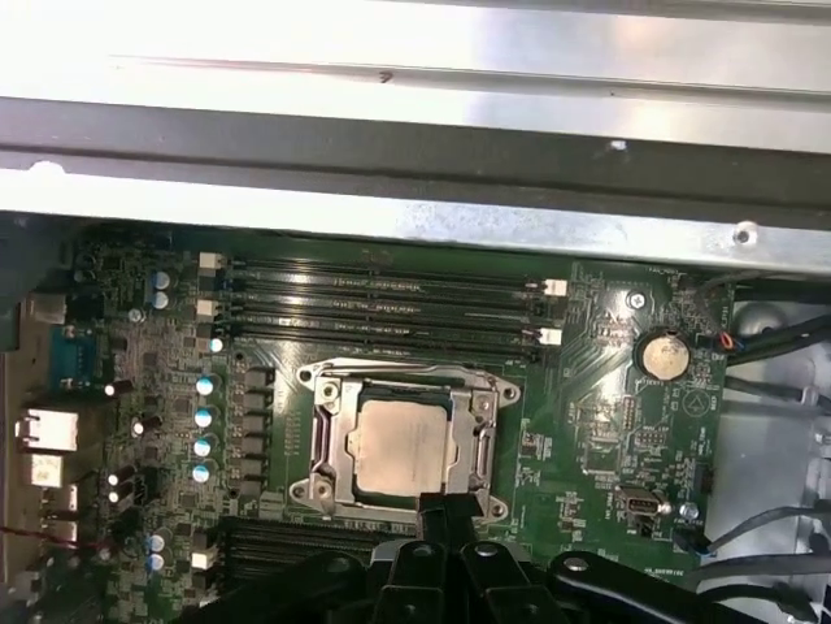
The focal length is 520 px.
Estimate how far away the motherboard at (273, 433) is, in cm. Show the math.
Actual span ≈ 30.4 cm
Endpoints: (26, 414), (711, 468)
Span in pixels = √((711 − 26)² + (468 − 414)²) = 687 px
Distance = focal length × actual span / span in pixels = 520 × 30.4 / 687 = 23.0 cm
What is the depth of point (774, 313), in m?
0.244
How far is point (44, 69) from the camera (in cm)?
25.0
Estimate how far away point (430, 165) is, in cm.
8.3
